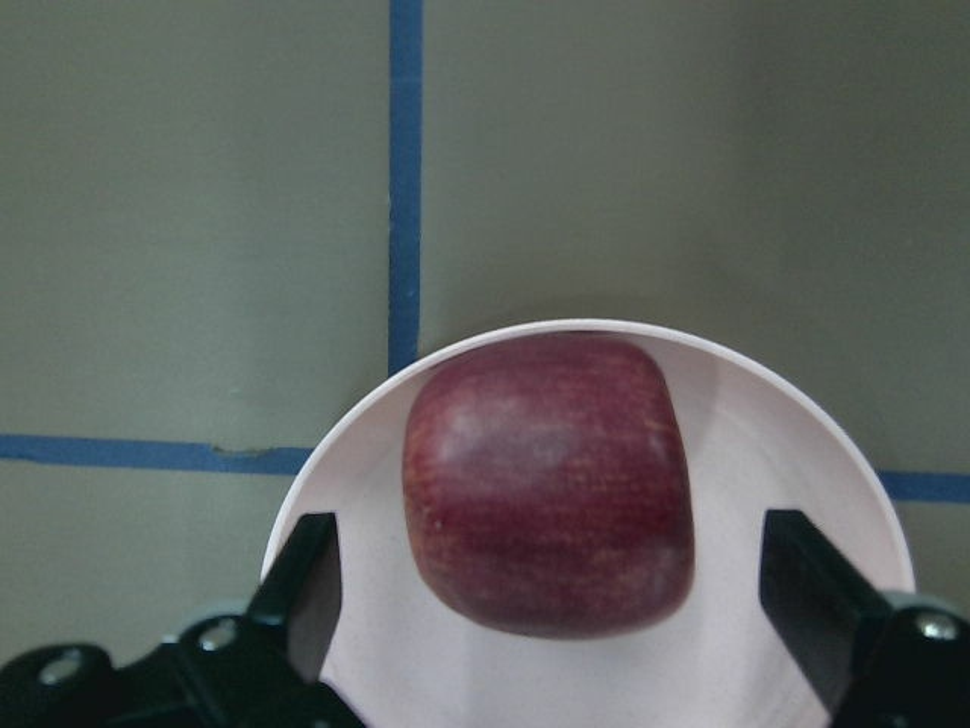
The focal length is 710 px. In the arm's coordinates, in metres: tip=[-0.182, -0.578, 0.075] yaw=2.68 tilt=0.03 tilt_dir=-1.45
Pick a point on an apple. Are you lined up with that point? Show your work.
Apple: pixel (543, 473)
Where the gripper would land: (548, 533)
Offset right in the image ≈ -0.001 m
Offset up in the image ≈ 0.016 m
Image right, in the arm's axes = (cos(yaw), sin(yaw)) = (cos(2.68), sin(2.68)) = (-0.895, 0.445)
Image up, in the arm's axes = (-sin(yaw), cos(yaw)) = (-0.445, -0.895)
Move = offset right * image right + offset up * image up = -0.001 * (-0.895, 0.445) + 0.016 * (-0.445, -0.895) = (-0.006, -0.015) m
New position = tip + move = (-0.182, -0.578) + (-0.006, -0.015) = (-0.188, -0.593) m
Length of the move = sqrt((-0.006)^2 + (-0.015)^2) = 0.016 m
Lined up (within 0.02 m)? 0.016 < 0.02, so yes
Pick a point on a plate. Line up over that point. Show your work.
Plate: pixel (413, 666)
Where the gripper would land: (548, 533)
Offset right in the image ≈ -0.044 m
Offset up in the image ≈ -0.078 m
Image right, in the arm's axes = (cos(yaw), sin(yaw)) = (cos(2.68), sin(2.68)) = (-0.895, 0.445)
Image up, in the arm's axes = (-sin(yaw), cos(yaw)) = (-0.445, -0.895)
Move = offset right * image right + offset up * image up = -0.044 * (-0.895, 0.445) + (-0.078) * (-0.445, -0.895) = (0.074, 0.050) m
New position = tip + move = (-0.182, -0.578) + (0.074, 0.050) = (-0.108, -0.528) m
Length of the move = sqrt(0.074^2 + 0.050^2) = 0.089 m
Lined up already (within 0.02 m)? 0.089 >= 0.02, so no
